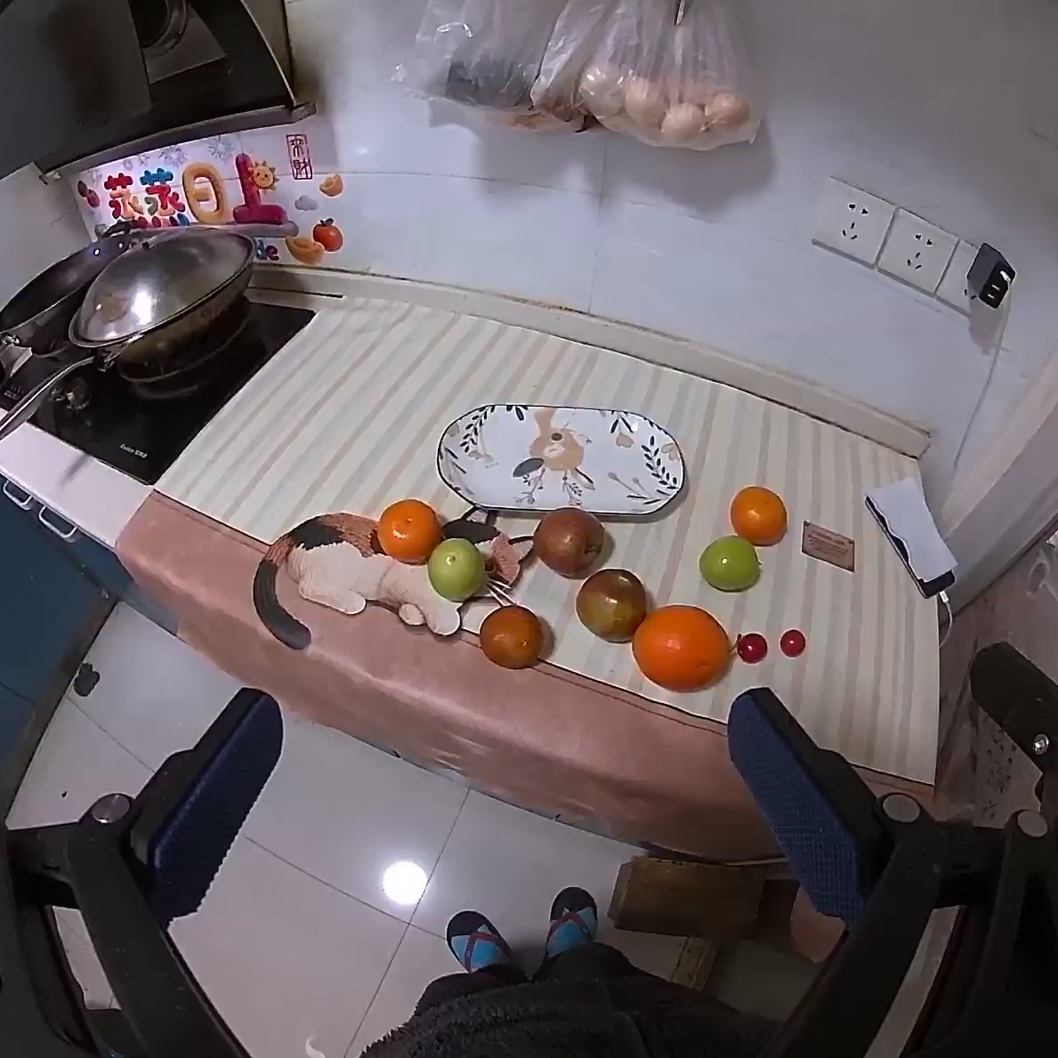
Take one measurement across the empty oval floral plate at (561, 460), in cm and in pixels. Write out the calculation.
Real size ≈ 28.2 cm
Edge pixels: (438, 453), (683, 465)
Apparent size = √((683 − 438)² + (465 − 453)²) = 245 px
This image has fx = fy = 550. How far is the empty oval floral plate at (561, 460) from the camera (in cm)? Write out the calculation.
Depth = focal length × real size / apparent size = 550 × 28.2 / 245 = 63.3 cm
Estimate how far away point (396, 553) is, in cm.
53.4
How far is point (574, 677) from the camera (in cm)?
48.5
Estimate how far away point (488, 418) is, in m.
0.649
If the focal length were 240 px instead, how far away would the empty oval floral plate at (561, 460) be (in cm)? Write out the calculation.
Depth = focal length × real size / apparent size = 240 × 28.2 / 245 = 27.6 cm
